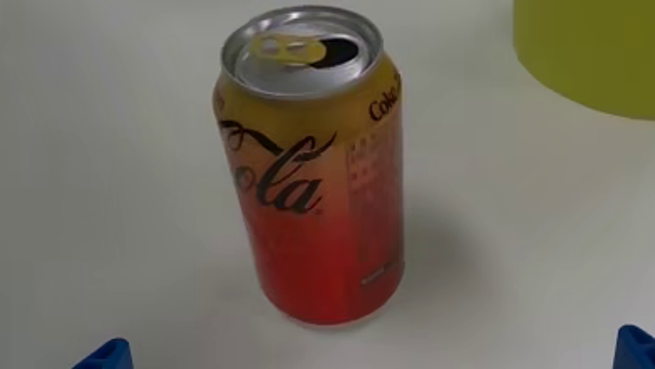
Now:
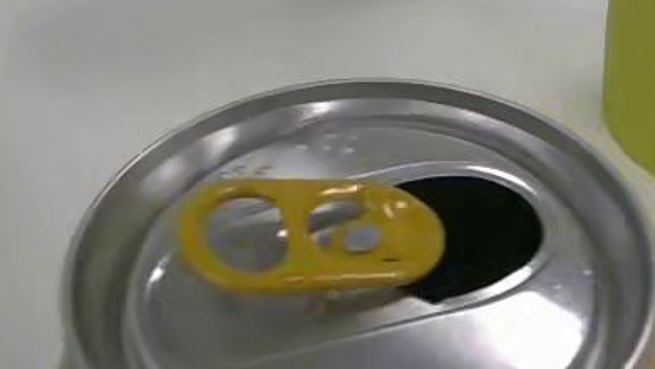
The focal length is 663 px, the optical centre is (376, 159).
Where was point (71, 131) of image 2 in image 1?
[159, 28]
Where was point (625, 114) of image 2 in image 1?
[523, 33]
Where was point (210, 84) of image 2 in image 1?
out of view
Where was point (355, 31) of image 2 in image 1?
out of view
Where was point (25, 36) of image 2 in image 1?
out of view
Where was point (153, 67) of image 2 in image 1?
out of view
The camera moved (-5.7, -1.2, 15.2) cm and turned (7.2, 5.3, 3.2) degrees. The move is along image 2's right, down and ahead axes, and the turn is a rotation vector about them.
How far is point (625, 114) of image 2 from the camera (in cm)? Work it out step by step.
Same point in image 1: (523, 33)
Lens distortion: small
With the camera's turn undone = (523, 33) rotated by (-7.2, -5.3, -3.2) degrees = (453, 113)
Shift in x = 453 - 625 = -172 px
Pixels from centre = 453 - 376 = 77 px
Depth = (focal length · move right - pixels from centre · move ahead) / shift = (663 · (-5.7) - 77 · 15.2) / (-172) = (-3779.1 - 1170.4) / (-172) = -4949.5 / (-172) = 28.8 cm
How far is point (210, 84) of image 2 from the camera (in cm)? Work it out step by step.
Same point in image 1: out of view, so can't triangulate
Estimated depth ≈ 36.0 cm
